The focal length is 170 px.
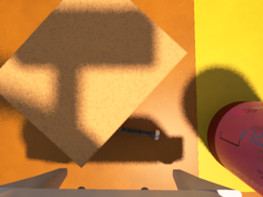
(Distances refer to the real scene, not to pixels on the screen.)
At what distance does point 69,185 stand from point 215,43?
0.19 meters

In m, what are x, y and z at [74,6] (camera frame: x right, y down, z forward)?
(-0.029, -0.046, 0.085)

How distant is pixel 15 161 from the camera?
0.515 ft

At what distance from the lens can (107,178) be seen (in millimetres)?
157

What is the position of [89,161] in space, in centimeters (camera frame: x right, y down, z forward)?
(-3.9, 5.9, 15.7)

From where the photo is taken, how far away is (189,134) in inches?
6.17

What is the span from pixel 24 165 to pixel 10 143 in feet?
0.08

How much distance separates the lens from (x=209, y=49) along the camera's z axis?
0.511 ft

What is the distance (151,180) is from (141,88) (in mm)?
110

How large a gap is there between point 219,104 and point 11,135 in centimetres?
19.5

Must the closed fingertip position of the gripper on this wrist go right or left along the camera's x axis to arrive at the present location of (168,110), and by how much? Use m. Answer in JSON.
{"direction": "right", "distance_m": 0.044}

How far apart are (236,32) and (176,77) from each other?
0.231 feet

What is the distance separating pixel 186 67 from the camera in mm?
156

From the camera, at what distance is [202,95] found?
0.16 metres

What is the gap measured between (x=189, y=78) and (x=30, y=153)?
16.3 centimetres

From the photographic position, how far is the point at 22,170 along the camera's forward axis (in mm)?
157

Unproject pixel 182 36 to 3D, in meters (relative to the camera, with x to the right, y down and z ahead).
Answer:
(0.047, -0.058, 0.156)

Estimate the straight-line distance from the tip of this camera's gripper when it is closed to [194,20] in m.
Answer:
0.15

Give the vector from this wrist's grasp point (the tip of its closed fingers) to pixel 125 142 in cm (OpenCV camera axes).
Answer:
(0.4, -2.1, 1.6)

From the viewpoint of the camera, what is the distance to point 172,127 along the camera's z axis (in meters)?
0.16

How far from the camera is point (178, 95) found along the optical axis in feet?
0.51
